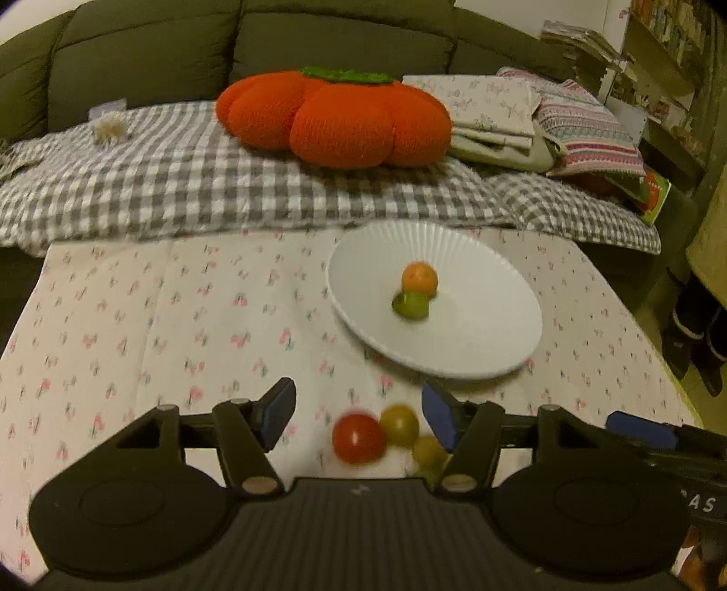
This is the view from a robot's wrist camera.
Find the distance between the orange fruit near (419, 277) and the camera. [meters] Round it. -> Estimated at 0.32m.
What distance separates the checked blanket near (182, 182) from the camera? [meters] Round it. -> That's 0.35m.
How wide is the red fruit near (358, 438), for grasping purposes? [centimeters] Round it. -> That'd be about 4cm.
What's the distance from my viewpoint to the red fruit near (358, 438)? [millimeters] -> 203mm.
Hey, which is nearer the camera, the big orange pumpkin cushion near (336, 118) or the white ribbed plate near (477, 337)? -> Looks like the white ribbed plate.
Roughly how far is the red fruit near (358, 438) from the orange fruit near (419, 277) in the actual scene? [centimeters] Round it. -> About 17cm apart.
